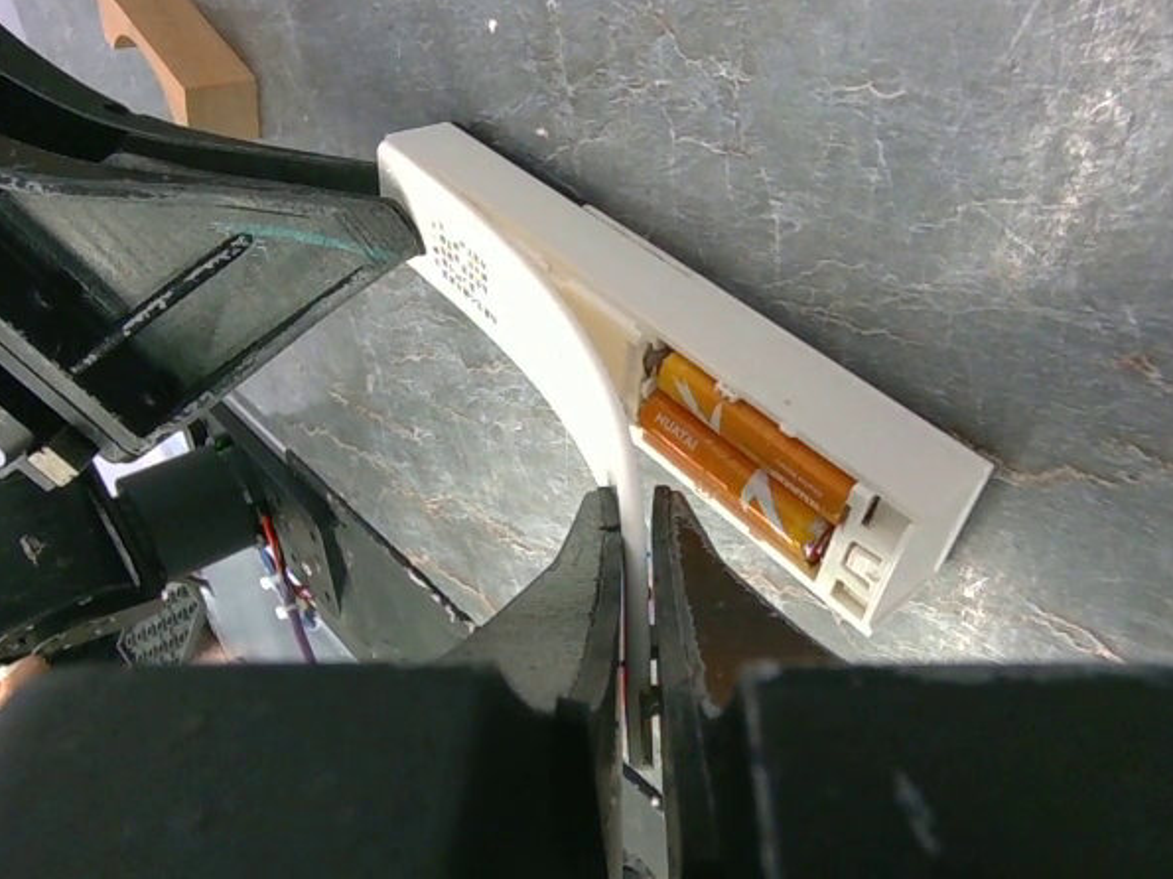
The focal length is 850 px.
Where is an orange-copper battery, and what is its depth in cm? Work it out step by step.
Position in the image: (799, 466)
Opposite edges: (661, 361), (847, 504)
Apparent size = sqrt((847 - 661)^2 + (504 - 361)^2) = 235 px
Actual size: about 4.2 cm
Depth = focal length * actual size / apparent size = 850 * 4.2 / 235 = 15.2 cm
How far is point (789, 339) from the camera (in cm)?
15.4
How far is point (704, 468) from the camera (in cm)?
15.1
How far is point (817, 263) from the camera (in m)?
0.149
